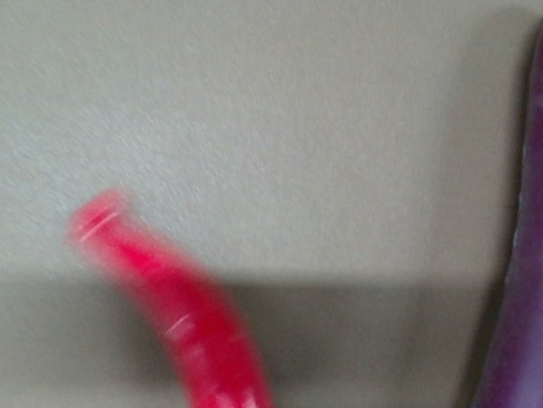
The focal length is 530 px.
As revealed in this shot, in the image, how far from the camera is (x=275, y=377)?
156mm

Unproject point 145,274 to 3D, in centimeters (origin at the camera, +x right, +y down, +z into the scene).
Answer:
(-3.4, 1.9, 14.4)

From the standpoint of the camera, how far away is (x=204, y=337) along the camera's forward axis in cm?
13.7

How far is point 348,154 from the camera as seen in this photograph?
164 mm

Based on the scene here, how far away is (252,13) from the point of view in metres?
0.164

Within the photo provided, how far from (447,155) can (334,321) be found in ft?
0.208

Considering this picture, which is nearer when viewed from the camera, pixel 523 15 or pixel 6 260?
pixel 6 260

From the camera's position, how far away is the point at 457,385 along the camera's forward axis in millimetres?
163

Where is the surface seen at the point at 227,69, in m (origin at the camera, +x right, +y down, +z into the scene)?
(-0.013, -0.040, 0.161)

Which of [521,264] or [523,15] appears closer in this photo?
[521,264]

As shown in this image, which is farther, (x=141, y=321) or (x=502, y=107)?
(x=502, y=107)

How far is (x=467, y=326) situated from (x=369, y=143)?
66mm

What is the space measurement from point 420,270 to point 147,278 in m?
0.083

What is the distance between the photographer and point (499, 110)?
0.172m

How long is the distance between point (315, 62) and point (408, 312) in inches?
3.23

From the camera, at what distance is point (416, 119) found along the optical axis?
0.551 ft

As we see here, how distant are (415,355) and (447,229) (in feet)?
0.134

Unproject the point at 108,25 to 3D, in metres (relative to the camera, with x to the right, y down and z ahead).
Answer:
(-0.047, -0.051, 0.157)

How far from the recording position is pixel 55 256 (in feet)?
0.489

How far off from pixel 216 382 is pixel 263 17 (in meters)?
0.107

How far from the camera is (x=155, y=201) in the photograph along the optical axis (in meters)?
0.155
